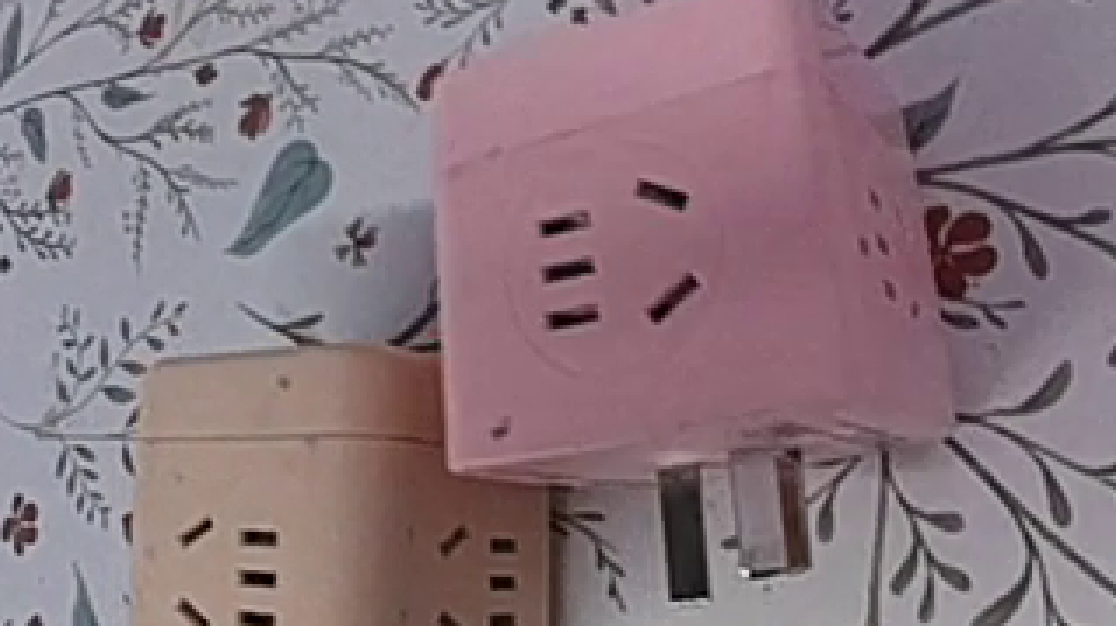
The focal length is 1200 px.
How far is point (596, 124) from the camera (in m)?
0.158
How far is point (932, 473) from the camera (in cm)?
17.6
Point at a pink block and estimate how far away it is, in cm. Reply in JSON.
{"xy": [680, 232], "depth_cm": 14.7}
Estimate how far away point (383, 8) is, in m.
0.271
